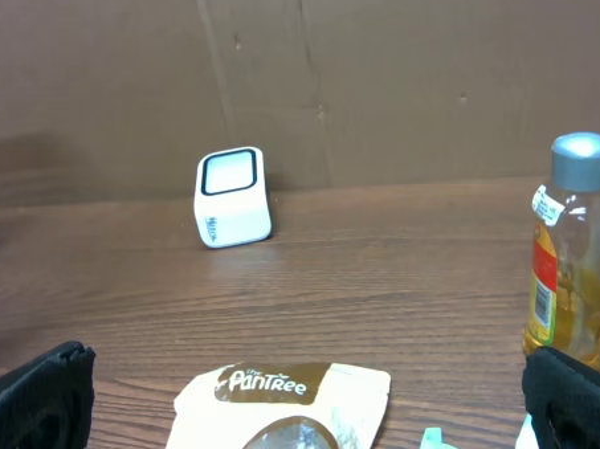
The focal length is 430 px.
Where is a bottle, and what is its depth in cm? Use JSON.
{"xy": [575, 201], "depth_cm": 24.0}
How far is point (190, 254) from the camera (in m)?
0.539
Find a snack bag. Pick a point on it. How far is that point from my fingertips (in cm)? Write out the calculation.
Where the fingertips would meet: pixel (318, 366), depth ≈ 9.5 cm
Snack bag: pixel (310, 404), depth ≈ 26.4 cm
Forward = object depth - fingertip depth = 26.4 - 9.5 = 16.9 cm
Right of the fingertips ≈ -0.5 cm
Down from the fingertips ≈ 8.6 cm
Distance = sqrt(forward^2 + right^2 + down^2) = sqrt(16.9^2 + (-0.5)^2 + 8.6^2) = 19.0 cm
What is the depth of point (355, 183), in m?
0.645
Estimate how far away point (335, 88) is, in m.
0.588
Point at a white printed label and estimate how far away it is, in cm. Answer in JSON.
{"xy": [549, 208], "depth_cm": 25.0}
